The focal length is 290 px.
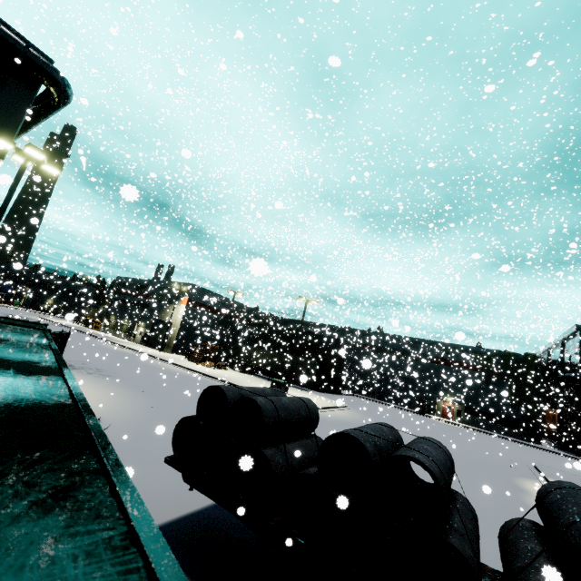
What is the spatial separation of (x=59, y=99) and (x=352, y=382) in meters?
48.9

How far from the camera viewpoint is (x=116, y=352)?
32.0 m

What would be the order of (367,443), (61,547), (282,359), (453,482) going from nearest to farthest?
1. (61,547)
2. (367,443)
3. (453,482)
4. (282,359)

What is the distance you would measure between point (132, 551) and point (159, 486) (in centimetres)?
902

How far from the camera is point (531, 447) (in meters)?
34.3

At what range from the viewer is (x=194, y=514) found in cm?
682

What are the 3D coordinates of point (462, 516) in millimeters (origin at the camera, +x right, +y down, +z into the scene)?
(2545, 3350, 4297)

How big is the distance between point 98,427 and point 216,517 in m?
7.54

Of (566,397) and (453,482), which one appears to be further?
(566,397)

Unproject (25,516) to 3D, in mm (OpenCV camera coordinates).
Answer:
(-568, 486, 624)

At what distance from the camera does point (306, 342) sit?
44406 millimetres

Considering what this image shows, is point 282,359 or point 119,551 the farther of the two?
point 282,359

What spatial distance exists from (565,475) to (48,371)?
3114 cm

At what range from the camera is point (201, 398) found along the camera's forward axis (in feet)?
19.9

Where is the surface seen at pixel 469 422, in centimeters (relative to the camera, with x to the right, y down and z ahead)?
(2480, 1827, 4019)

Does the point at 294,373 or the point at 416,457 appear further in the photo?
the point at 294,373

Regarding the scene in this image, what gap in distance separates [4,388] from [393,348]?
51233 millimetres

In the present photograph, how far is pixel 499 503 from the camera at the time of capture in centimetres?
1252

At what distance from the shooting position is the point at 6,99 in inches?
513

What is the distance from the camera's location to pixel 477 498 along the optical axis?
1245cm

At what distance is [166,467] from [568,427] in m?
53.9

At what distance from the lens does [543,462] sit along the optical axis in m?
25.7

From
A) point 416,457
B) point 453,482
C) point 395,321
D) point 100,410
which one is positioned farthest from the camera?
point 453,482
